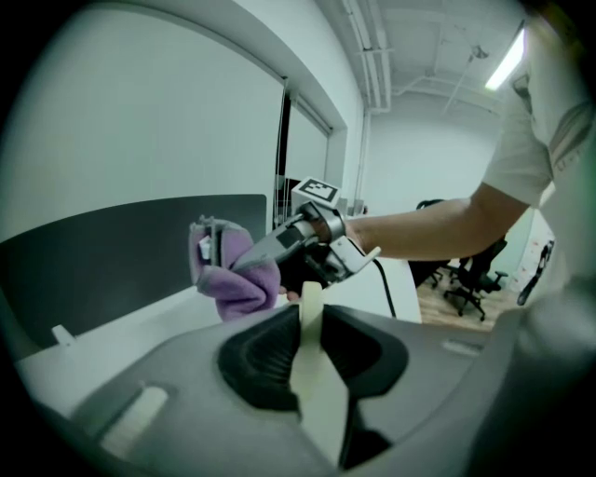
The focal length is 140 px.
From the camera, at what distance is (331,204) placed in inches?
7.34

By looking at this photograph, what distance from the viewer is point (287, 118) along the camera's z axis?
2.553 feet

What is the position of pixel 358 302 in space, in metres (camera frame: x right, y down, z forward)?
(0.159, 0.185, 0.367)

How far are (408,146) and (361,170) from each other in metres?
1.02

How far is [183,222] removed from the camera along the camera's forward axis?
282 mm

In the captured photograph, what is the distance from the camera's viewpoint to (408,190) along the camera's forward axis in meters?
2.11

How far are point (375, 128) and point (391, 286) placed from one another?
9.678 ft

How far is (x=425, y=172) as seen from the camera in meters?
1.88

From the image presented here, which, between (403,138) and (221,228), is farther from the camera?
(403,138)

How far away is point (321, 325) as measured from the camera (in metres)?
0.09

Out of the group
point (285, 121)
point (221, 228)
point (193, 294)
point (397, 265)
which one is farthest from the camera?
point (285, 121)

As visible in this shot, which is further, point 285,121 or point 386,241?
point 285,121

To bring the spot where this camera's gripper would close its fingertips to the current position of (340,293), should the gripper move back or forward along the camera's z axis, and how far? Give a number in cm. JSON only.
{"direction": "forward", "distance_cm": 29.5}

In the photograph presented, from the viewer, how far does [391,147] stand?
6.696ft

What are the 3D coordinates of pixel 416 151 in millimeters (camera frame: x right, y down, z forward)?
(2022, -1534, 1845)

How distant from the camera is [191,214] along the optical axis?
29.4 cm

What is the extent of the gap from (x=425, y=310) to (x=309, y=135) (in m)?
2.23

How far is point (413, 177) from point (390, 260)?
2.35m

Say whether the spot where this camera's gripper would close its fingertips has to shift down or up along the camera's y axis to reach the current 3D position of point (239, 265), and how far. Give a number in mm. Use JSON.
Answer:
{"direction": "up", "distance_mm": 26}

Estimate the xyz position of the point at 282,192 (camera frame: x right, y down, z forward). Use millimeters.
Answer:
(-135, -310, 926)

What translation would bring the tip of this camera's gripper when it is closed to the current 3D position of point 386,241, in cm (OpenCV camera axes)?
(12.1, -4.7, 8.6)

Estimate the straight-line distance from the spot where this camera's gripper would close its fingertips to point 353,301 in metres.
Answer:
0.32

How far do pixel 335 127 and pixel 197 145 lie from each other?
1.40 metres

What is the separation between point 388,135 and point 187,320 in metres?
3.27

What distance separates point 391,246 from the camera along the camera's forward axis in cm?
19.4

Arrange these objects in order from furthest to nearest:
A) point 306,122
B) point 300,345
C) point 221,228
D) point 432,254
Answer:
point 306,122
point 432,254
point 221,228
point 300,345

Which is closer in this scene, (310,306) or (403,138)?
(310,306)
